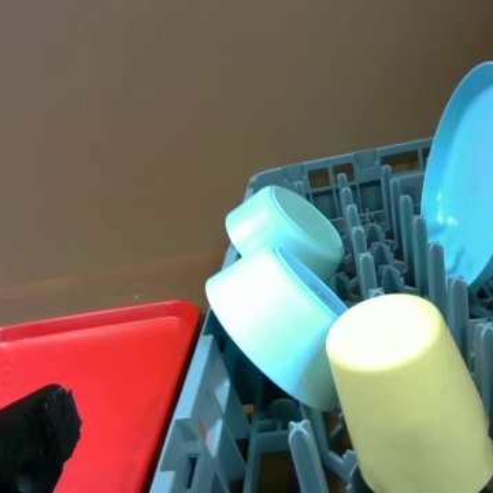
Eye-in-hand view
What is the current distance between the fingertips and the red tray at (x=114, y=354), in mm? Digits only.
406
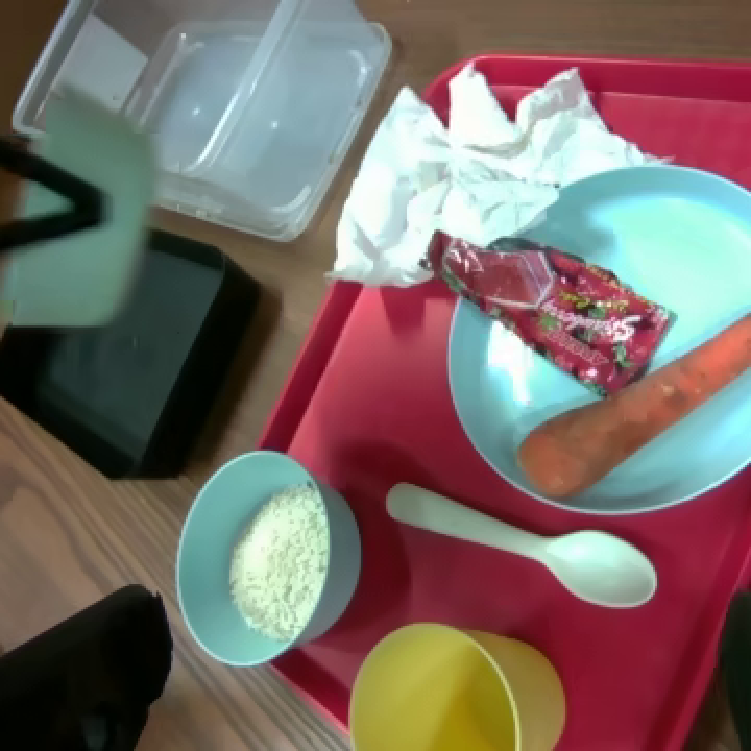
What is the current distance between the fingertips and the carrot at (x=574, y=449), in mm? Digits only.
224
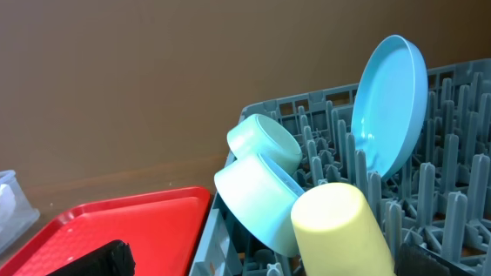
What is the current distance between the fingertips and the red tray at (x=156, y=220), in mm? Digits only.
406
